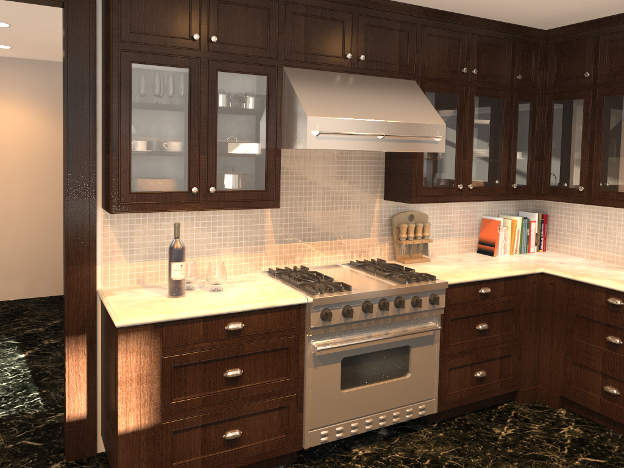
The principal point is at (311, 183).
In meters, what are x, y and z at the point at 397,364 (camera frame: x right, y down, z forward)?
(0.49, 1.05, 3.10)

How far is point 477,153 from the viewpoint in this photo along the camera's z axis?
3.73m

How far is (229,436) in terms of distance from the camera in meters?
2.61

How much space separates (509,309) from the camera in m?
3.54

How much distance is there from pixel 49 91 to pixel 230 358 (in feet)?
14.7

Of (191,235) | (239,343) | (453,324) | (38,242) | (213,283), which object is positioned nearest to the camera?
(239,343)

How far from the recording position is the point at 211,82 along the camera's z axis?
2791 millimetres

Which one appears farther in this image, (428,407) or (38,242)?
(38,242)

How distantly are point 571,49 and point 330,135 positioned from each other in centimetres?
211

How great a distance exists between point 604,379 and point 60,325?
4480mm

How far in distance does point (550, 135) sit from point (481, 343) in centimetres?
161

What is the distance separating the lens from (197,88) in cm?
276

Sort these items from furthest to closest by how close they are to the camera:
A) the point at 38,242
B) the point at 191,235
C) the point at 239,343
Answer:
the point at 38,242
the point at 191,235
the point at 239,343

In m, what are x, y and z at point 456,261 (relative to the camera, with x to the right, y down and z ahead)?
(1.02, 0.55, 3.82)

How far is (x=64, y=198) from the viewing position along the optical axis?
9.10 ft

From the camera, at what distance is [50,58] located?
571 cm

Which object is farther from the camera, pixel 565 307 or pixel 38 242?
pixel 38 242

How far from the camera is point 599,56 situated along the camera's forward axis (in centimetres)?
361

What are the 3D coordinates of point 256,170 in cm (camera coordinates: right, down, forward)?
(-31, -7, 295)

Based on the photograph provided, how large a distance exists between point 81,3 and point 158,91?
619mm

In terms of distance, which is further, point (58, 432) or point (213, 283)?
point (58, 432)

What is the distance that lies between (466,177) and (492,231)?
2.02ft

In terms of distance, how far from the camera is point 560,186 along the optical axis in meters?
3.88
